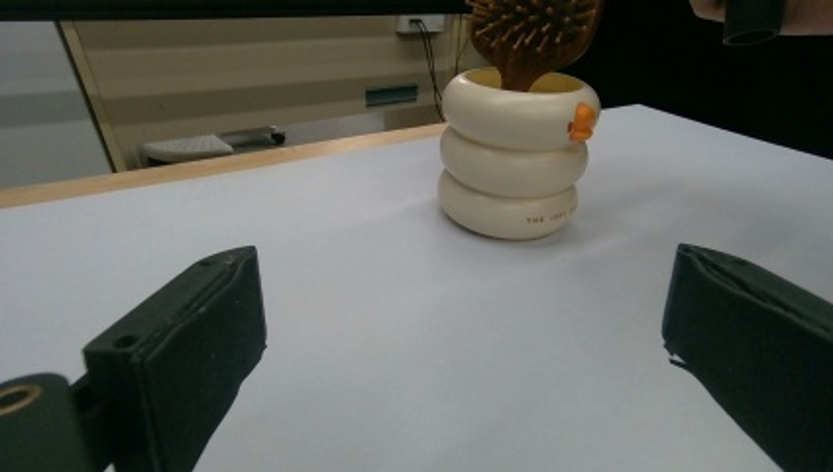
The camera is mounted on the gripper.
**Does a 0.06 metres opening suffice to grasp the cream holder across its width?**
no

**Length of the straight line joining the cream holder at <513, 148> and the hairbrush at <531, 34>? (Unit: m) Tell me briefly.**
Between the cream holder at <513, 148> and the hairbrush at <531, 34>, the distance is 0.070 metres.

